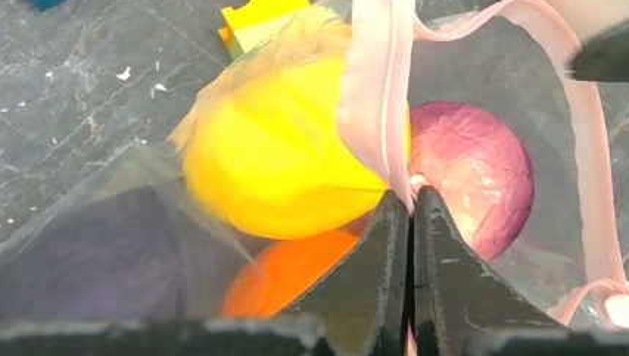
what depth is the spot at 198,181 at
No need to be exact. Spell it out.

twenty-four centimetres

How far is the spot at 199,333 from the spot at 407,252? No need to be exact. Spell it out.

eight centimetres

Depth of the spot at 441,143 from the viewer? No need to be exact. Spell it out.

twenty-six centimetres

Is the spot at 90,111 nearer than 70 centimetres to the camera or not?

yes

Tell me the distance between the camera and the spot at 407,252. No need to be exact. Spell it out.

eleven centimetres

